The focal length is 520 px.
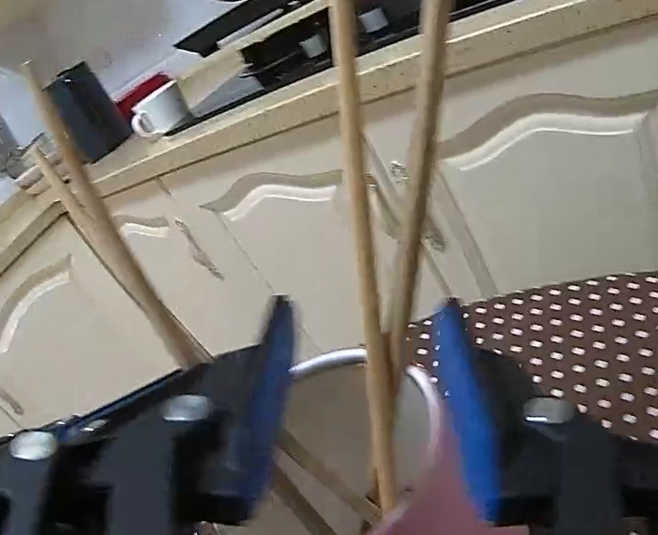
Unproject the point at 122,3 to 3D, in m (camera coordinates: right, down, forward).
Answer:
(-0.625, -0.746, 1.299)

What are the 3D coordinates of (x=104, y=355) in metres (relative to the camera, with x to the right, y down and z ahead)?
(-0.524, 0.220, 1.136)

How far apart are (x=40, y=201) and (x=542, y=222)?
3.811 ft

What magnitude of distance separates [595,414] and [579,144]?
37.2 centimetres

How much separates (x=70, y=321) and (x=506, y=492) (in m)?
1.176

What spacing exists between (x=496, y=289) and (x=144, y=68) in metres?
1.271

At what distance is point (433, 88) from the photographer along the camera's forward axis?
134 millimetres

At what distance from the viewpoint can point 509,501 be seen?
0.224 ft

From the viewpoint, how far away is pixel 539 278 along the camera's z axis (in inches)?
25.62

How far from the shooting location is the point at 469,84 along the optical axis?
1.639 feet

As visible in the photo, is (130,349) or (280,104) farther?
(130,349)

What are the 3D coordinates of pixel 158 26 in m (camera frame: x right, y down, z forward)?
(-0.499, -0.665, 1.309)

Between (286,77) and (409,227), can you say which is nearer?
(409,227)

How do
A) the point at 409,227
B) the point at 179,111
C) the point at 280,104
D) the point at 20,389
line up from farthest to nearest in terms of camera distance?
1. the point at 20,389
2. the point at 179,111
3. the point at 280,104
4. the point at 409,227

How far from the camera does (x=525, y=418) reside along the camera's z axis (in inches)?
3.18

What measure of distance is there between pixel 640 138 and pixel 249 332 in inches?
32.74

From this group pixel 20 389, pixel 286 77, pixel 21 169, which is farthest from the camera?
pixel 21 169

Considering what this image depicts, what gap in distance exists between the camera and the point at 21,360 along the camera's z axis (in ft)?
3.155

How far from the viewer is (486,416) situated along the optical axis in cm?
8.2

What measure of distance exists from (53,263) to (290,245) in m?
0.604

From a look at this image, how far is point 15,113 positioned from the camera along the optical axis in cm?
145.2

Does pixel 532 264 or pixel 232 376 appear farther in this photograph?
pixel 532 264

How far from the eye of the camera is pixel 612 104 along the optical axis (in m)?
0.447
